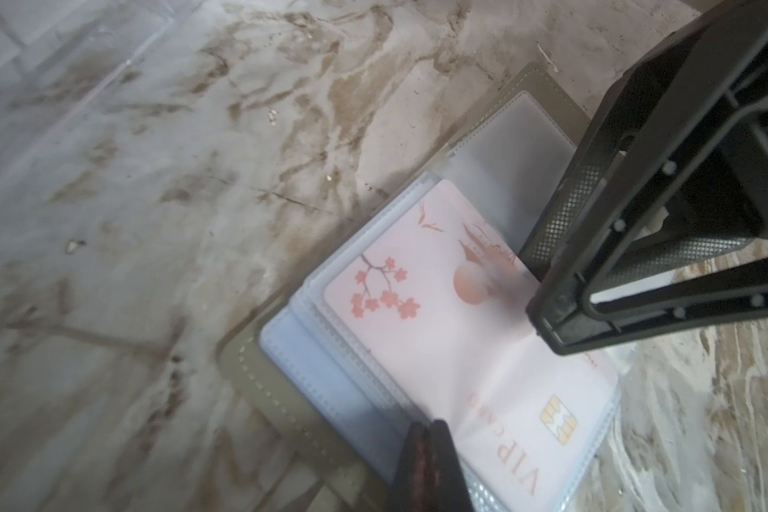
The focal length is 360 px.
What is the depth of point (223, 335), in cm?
9.4
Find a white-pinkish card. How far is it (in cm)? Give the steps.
Position in the image: (432, 297)
Edges: (382, 234), (580, 461)
Span in the image = sqrt((580 - 382)^2 + (461 - 234)^2) = 301 px
Real span: about 8.4 cm
Depth = focal length * real span / span in the image = 360 * 8.4 / 301 = 10.0 cm
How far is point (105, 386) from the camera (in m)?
0.082
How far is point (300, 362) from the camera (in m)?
0.092
